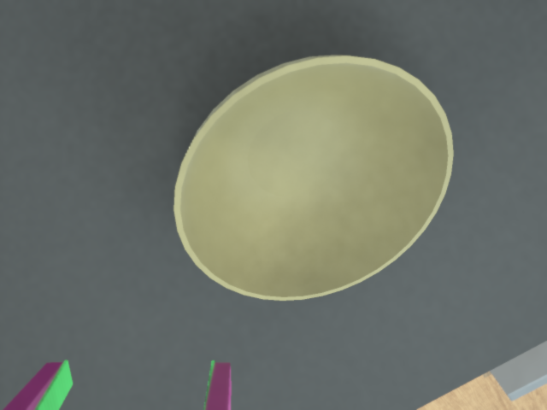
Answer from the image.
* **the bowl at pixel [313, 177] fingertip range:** 17.1 cm
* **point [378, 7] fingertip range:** 20.5 cm
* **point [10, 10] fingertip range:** 16.7 cm
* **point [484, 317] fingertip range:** 39.4 cm
